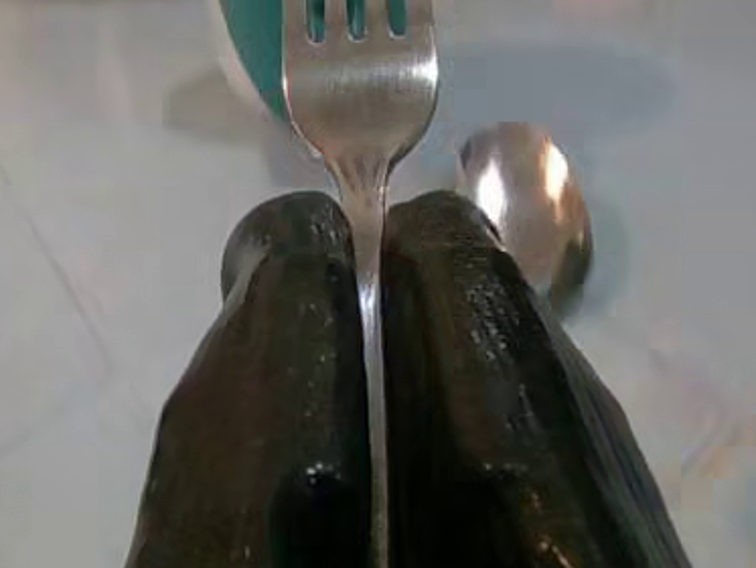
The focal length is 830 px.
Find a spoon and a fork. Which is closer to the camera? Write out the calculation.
Spoon: at (523, 201), depth ≈ 21.5 cm
Fork: at (353, 37), depth ≈ 12.4 cm
Comparison: 12.4 < 21.5
Answer: fork
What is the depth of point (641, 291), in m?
0.21
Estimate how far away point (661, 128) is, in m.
0.28
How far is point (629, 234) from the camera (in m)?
0.23
